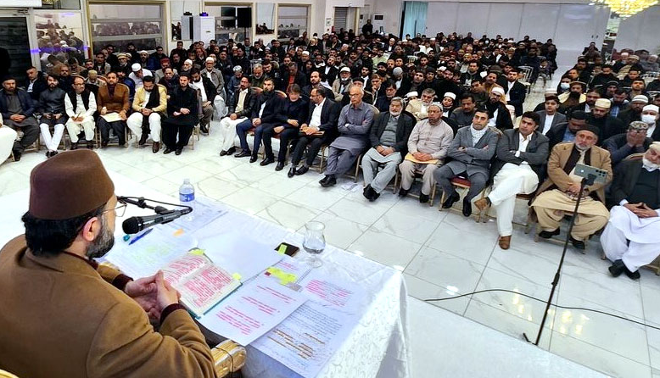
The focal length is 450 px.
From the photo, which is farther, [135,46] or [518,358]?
[135,46]

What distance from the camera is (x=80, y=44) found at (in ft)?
27.7

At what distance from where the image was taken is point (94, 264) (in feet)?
4.42

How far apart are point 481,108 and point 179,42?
763 cm

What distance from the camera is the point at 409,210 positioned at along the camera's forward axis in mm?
4905

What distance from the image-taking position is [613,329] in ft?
10.3

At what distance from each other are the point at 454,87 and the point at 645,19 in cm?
1246

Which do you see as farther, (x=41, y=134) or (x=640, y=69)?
(x=640, y=69)

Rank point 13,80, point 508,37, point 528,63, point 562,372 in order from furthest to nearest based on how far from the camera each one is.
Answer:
1. point 508,37
2. point 528,63
3. point 13,80
4. point 562,372

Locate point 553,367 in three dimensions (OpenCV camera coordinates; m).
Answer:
(1.23, 0.98, 2.55)

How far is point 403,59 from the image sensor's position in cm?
1076

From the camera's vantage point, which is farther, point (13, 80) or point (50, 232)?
point (13, 80)

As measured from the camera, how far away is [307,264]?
187 cm

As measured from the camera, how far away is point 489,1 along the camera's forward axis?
17758 millimetres

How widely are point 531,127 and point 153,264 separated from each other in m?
4.18

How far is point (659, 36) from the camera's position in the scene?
1576 cm

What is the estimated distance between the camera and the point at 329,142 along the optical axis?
18.9 ft

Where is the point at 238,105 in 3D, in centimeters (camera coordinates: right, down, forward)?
(-141, -129, 684)

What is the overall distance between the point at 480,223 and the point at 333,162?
182cm

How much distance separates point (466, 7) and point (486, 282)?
57.2ft

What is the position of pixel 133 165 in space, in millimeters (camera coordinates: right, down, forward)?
(-2536, -301, 5653)

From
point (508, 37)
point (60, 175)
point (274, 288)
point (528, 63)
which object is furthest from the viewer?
point (508, 37)

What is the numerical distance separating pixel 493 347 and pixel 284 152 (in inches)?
150
